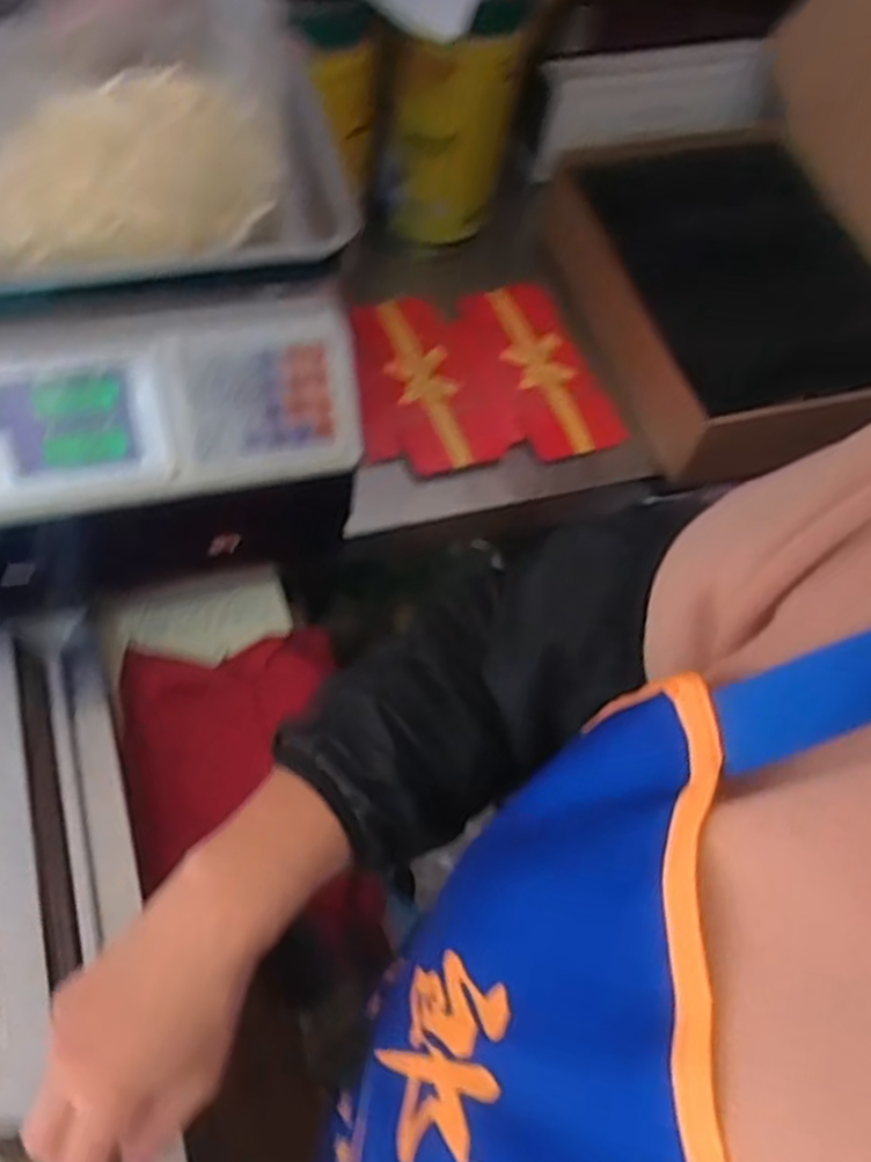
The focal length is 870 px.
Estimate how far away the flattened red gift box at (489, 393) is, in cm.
81.3
